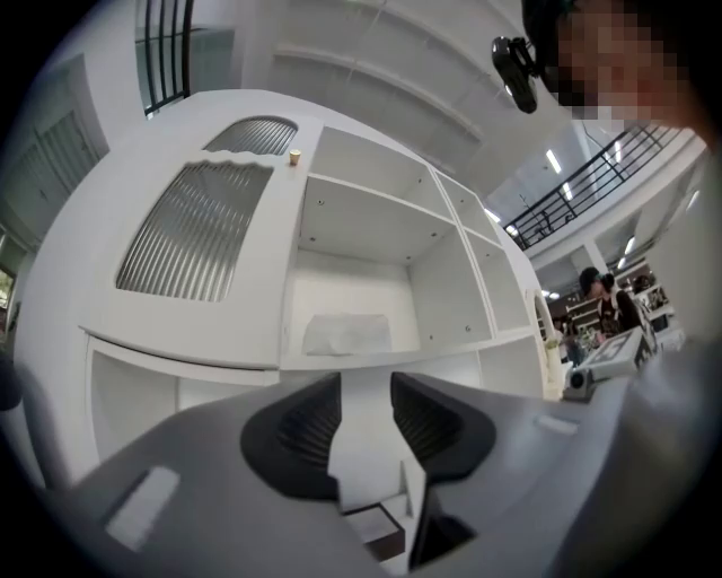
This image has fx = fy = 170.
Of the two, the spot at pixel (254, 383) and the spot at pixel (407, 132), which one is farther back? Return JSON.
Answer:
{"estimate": "spot at pixel (407, 132)"}
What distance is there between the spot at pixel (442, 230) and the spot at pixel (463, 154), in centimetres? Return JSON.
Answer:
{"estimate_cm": 531.2}
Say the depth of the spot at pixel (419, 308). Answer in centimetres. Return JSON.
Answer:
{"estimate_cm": 54.2}
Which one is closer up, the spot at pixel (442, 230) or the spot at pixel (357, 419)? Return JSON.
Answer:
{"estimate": "spot at pixel (357, 419)"}
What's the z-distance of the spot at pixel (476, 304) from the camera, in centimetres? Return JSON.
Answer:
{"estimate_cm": 35.2}
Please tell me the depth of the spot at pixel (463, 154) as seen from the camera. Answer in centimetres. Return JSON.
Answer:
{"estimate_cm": 353.9}
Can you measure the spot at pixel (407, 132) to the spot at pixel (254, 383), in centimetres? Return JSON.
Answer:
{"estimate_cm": 519.9}
